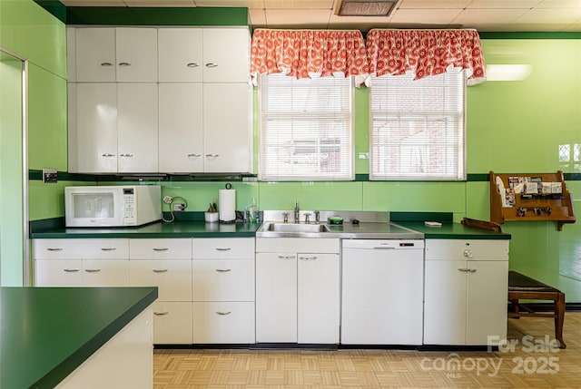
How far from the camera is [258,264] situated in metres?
2.46

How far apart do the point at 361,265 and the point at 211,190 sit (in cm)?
159

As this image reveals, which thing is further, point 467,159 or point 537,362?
point 467,159

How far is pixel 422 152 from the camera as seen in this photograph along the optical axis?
318cm

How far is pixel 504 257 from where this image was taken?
8.02ft

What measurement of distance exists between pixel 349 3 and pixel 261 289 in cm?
227

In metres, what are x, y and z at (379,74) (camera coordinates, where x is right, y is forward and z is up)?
(0.80, 2.92, 1.08)

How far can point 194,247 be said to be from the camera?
244 cm

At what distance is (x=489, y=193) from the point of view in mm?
3164

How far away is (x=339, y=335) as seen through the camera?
98.2 inches

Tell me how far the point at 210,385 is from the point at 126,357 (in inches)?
52.9

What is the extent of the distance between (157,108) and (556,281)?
4.11 meters

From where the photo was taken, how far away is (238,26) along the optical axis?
2.74 metres

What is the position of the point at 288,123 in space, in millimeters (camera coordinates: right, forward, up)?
(-22, 3188, 693)

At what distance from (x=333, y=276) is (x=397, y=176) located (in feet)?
4.22

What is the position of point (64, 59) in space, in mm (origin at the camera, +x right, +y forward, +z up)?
(-1877, 2699, 1121)

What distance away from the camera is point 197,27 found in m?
2.74

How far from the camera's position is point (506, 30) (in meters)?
3.11

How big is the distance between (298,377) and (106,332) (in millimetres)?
1704

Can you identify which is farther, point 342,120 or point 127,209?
point 342,120

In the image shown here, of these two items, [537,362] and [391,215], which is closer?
[537,362]
